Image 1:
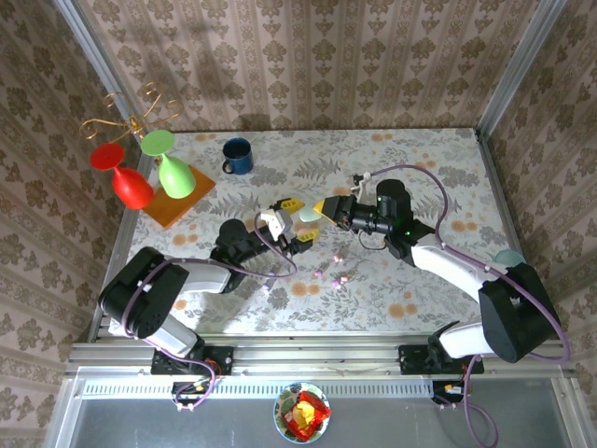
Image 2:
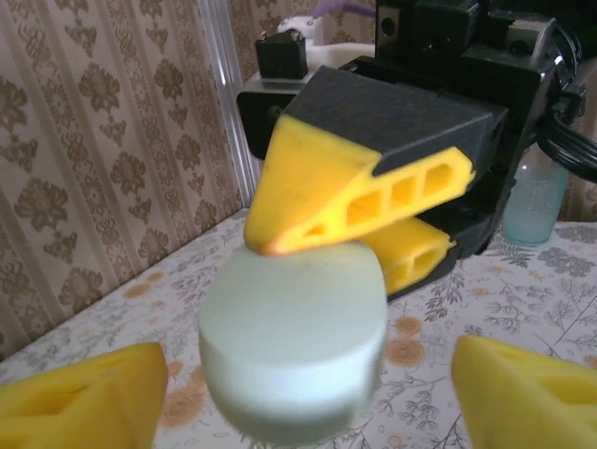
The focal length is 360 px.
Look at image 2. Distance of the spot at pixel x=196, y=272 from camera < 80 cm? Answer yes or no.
Yes.
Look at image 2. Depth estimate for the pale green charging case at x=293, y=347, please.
6.6 cm.
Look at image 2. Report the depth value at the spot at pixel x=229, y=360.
6.7 cm.
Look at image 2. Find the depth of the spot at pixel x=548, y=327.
35.7 cm.
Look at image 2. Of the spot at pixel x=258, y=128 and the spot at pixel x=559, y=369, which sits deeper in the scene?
The spot at pixel x=258, y=128.
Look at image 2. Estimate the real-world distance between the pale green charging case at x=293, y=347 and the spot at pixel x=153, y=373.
4.0 cm.
